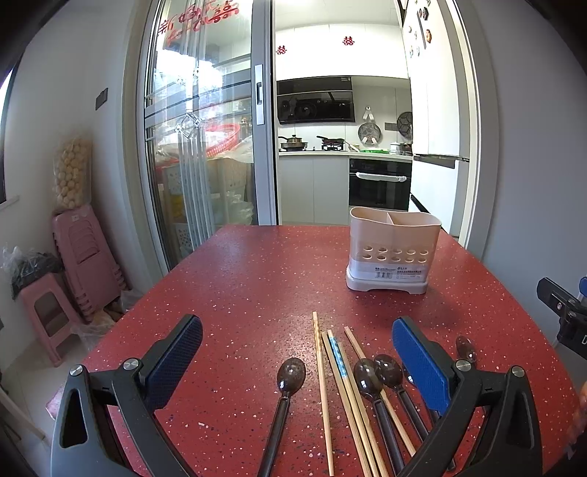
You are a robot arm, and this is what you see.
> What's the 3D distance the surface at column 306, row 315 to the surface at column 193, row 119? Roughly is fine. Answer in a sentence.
The distance of the surface at column 306, row 315 from the surface at column 193, row 119 is about 81 cm.
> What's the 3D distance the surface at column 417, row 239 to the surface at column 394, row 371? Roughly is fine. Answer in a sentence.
The distance of the surface at column 417, row 239 from the surface at column 394, row 371 is about 20 cm.
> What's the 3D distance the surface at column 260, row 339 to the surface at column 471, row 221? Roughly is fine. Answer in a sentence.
The distance of the surface at column 260, row 339 from the surface at column 471, row 221 is about 63 cm.
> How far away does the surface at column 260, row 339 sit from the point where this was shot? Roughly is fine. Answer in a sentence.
Measured from the camera, the surface at column 260, row 339 is 29 cm away.
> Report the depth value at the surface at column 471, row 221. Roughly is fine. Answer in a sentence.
In this image, the depth of the surface at column 471, row 221 is roughly 50 cm.
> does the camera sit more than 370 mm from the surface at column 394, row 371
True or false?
false
